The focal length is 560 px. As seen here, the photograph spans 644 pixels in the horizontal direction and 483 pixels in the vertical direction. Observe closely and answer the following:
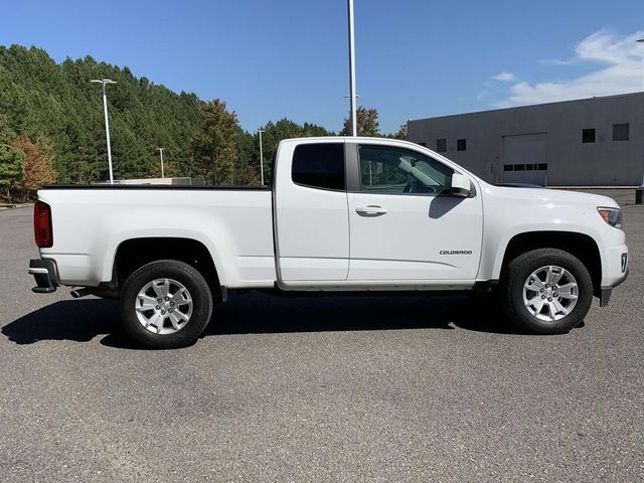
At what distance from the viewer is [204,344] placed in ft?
17.9

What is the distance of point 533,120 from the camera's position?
50.5 meters

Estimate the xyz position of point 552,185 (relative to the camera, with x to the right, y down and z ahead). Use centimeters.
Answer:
(2093, -506, 5047)

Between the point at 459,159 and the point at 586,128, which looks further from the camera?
the point at 459,159

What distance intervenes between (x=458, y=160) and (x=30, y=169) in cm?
3887

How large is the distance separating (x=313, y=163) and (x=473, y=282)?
6.41 feet

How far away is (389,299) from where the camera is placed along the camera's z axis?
7.27 meters

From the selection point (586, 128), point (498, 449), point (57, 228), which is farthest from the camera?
point (586, 128)

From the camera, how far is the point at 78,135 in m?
65.0

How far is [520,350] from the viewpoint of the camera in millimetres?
5070

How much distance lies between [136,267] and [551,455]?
402 centimetres

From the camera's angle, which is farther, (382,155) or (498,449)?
(382,155)

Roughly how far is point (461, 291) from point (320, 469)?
3.01 metres

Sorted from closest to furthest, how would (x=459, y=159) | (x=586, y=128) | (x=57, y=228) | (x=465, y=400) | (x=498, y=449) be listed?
(x=498, y=449) → (x=465, y=400) → (x=57, y=228) → (x=586, y=128) → (x=459, y=159)

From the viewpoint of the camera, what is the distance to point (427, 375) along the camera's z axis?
448 cm

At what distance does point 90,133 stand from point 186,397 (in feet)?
238

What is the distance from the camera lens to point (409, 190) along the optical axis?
5492 mm

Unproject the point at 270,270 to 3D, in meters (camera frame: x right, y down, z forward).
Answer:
(-0.49, 0.27, 5.31)

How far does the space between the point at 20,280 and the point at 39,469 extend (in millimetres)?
6841

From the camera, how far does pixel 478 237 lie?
5.41 meters

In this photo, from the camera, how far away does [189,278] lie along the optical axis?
520 centimetres

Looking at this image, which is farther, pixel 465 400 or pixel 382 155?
pixel 382 155

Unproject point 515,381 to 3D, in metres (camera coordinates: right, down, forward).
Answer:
(1.50, 1.09, 4.30)
